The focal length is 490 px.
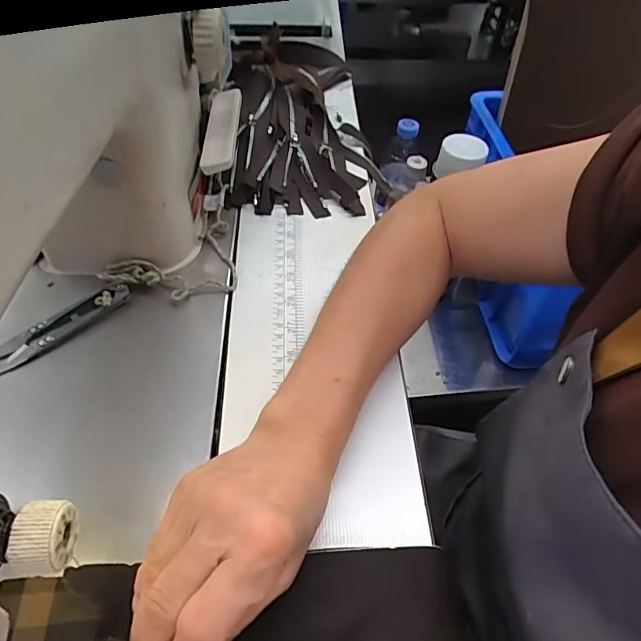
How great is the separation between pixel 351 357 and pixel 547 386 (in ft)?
0.348

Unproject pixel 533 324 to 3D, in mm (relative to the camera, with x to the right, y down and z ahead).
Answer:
(274, 5, 633)

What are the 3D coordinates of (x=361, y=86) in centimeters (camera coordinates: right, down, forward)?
(12.7, -72.2, 152.2)

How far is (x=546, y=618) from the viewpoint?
0.207 meters

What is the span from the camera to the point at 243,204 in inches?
17.06

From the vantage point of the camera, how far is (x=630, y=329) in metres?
0.232

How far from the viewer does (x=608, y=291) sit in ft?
0.828

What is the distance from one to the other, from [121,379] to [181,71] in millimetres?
338

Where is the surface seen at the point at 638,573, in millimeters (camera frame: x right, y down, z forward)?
(107, 85, 165)

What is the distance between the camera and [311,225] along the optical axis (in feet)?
1.398

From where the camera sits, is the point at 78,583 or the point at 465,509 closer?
the point at 78,583

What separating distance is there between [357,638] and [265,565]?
7.9 centimetres

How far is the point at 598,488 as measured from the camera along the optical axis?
175 millimetres

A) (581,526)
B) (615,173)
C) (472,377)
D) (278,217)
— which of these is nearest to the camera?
(581,526)

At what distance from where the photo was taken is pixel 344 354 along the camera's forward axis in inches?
11.31

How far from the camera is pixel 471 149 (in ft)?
2.036

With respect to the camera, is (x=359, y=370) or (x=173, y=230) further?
(x=173, y=230)

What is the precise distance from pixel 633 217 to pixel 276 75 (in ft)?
1.281

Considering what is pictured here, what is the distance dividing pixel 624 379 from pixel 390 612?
15.6 cm

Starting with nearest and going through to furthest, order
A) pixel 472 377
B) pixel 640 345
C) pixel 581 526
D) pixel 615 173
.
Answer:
1. pixel 581 526
2. pixel 640 345
3. pixel 615 173
4. pixel 472 377

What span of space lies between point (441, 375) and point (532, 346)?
123 mm

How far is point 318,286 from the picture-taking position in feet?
1.247

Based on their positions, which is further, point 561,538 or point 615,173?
point 615,173
